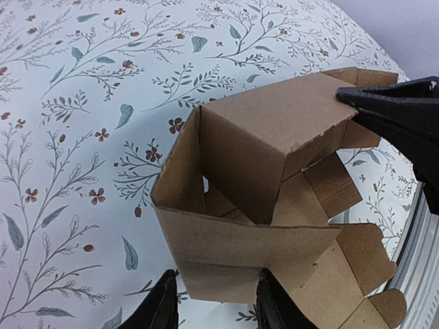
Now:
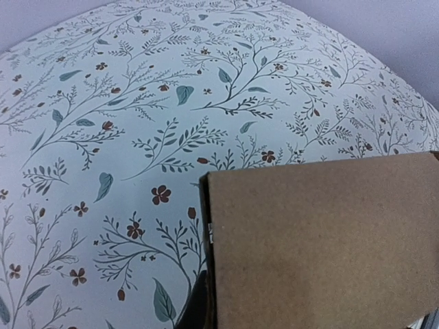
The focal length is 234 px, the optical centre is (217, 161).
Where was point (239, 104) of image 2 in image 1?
[247, 58]
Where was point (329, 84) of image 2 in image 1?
[327, 54]
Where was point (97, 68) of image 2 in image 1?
[115, 12]
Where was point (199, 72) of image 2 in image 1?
[212, 26]
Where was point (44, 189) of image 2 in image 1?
[65, 117]
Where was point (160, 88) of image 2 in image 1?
[177, 36]
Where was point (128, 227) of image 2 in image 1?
[147, 152]
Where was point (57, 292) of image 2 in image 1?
[75, 211]
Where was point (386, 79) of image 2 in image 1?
[380, 60]
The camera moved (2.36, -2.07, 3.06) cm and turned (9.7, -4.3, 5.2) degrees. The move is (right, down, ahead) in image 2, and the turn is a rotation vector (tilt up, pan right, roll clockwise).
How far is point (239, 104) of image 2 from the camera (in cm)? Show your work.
Match in image 1: (247, 58)
Lens distortion: too large to triangulate
Depth: about 25.1 cm
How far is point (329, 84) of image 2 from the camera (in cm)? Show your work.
Match in image 1: (327, 54)
Lens distortion: too large to triangulate
Depth: about 30.6 cm
